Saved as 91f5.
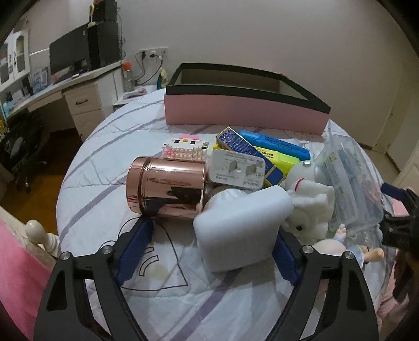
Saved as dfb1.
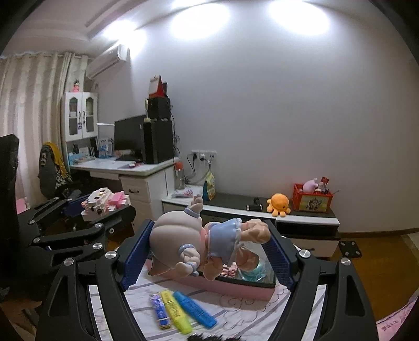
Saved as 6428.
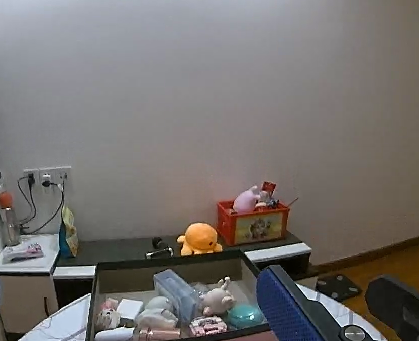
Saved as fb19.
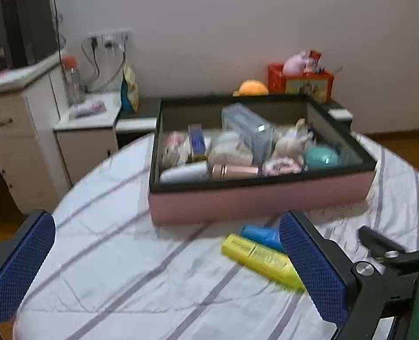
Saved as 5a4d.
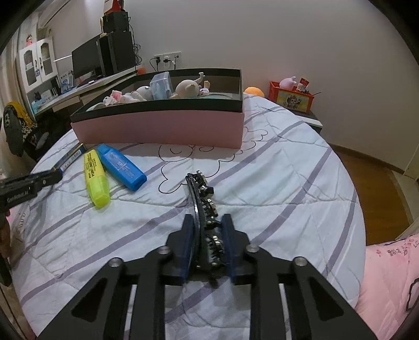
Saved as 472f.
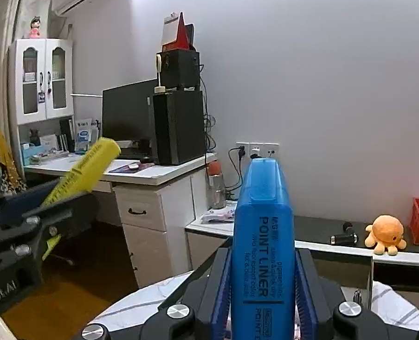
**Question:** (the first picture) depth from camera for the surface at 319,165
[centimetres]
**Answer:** 12.0

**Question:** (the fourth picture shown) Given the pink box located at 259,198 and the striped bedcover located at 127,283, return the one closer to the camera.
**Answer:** striped bedcover

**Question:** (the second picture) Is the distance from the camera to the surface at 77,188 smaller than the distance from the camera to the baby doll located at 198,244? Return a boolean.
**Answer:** False

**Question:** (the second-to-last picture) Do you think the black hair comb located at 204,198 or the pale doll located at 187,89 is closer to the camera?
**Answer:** black hair comb

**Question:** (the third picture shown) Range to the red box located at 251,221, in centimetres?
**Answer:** 146.9

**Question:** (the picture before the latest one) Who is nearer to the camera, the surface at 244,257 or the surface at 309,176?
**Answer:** surface at 244,257

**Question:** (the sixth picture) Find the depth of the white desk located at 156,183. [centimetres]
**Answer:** 123.7

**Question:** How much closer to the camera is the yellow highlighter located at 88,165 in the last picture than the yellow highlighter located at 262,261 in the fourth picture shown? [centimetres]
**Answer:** 6.8

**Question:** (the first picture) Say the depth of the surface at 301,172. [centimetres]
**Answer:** 11.7

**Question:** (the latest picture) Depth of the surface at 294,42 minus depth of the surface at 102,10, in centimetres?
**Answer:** -65.2

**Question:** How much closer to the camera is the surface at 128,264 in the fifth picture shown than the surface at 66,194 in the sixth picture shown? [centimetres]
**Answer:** 11.3

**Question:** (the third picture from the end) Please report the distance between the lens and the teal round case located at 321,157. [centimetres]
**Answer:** 35.1

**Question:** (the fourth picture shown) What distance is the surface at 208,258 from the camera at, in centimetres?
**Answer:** 26.4

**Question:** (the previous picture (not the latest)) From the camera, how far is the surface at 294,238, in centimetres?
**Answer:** 10.3

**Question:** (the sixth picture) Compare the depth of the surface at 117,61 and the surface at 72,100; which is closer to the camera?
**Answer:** surface at 117,61

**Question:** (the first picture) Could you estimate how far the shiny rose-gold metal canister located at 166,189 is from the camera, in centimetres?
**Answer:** 9.7

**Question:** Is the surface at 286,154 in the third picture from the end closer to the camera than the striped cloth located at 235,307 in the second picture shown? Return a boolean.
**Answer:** False

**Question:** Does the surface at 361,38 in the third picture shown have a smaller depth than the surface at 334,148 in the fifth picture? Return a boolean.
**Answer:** False

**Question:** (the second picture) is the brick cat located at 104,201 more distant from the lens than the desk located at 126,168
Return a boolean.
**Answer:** False

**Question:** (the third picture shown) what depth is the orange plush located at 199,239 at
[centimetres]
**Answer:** 132.7

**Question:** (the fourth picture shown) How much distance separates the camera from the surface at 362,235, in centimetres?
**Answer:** 18.7

